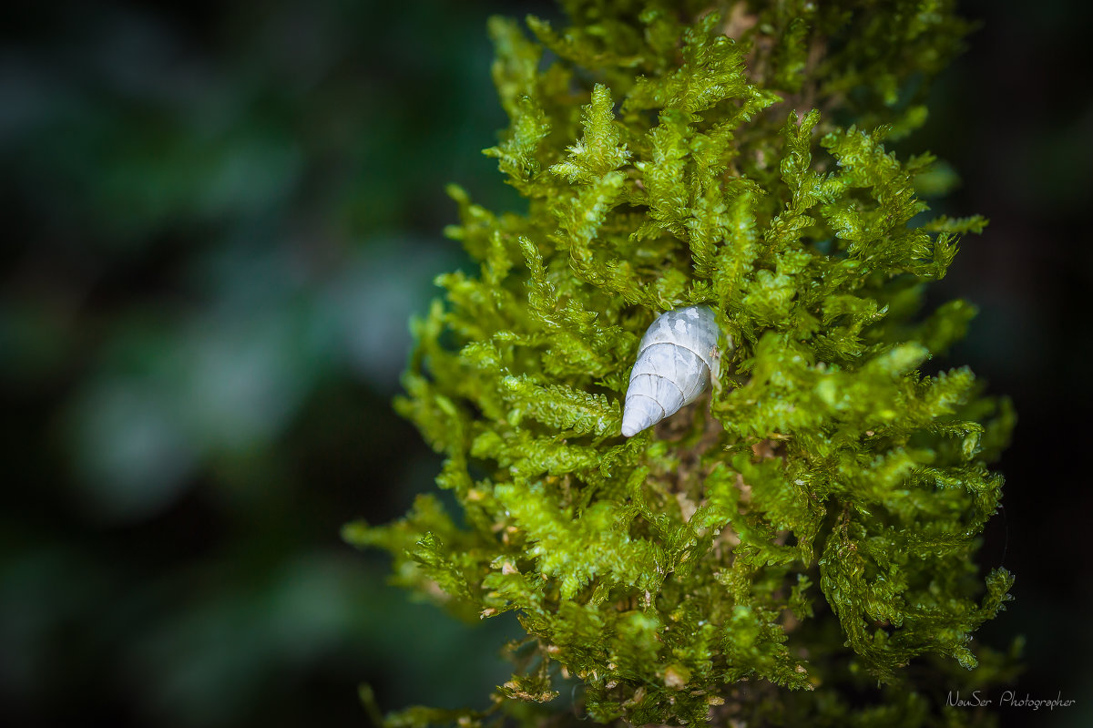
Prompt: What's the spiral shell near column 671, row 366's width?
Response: 0.7cm

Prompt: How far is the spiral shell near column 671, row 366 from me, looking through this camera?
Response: 6.9cm or so.

